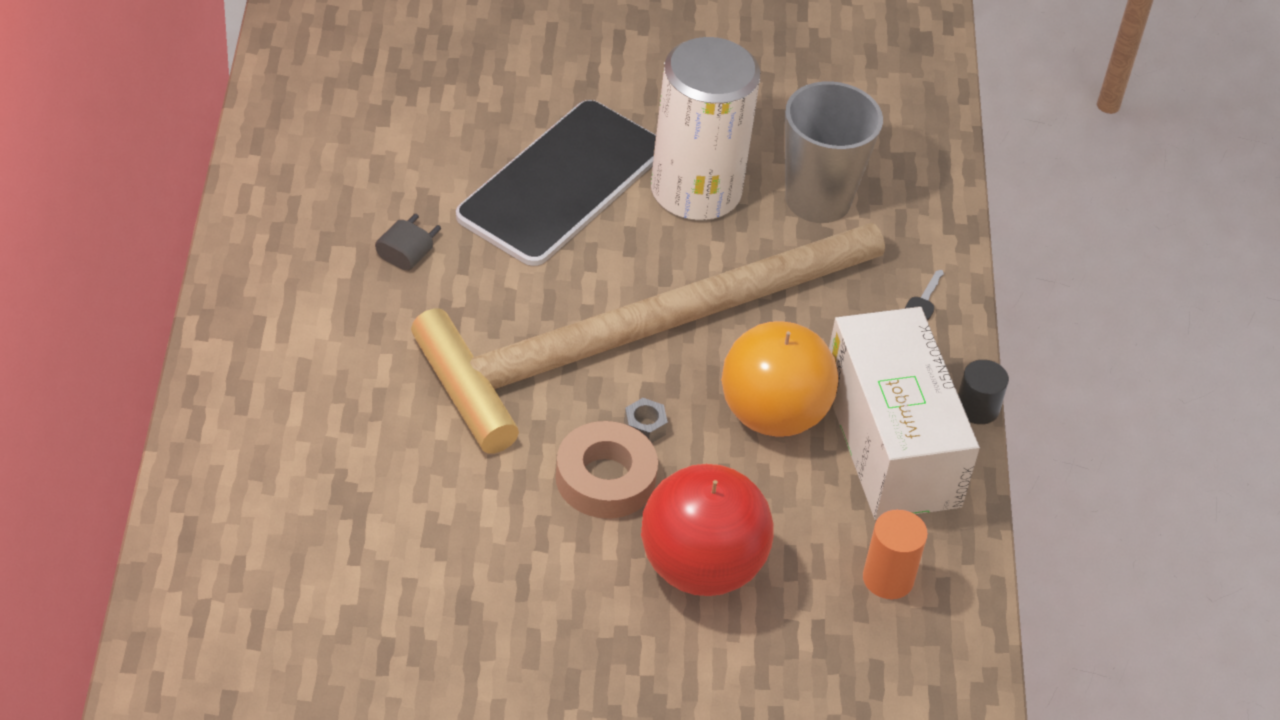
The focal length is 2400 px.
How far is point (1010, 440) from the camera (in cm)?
246.5
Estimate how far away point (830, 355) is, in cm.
156.0
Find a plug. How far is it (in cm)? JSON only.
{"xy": [405, 243], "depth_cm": 164.7}
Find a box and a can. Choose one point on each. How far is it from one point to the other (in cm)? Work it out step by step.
Box: at (901, 413), depth ~ 152.4 cm
Can: at (704, 127), depth ~ 163.8 cm
Gap in the image plane ~ 22.8 cm
Depth gap = 163.8 - 152.4 = 11.4 cm
Total distance = sqrt(gap in the image plane**2 + depth gap**2) = sqrt(22.8**2 + 11.4**2) = 25.5 cm
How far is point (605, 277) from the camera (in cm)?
166.8
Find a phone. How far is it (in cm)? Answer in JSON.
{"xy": [559, 183], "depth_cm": 171.4}
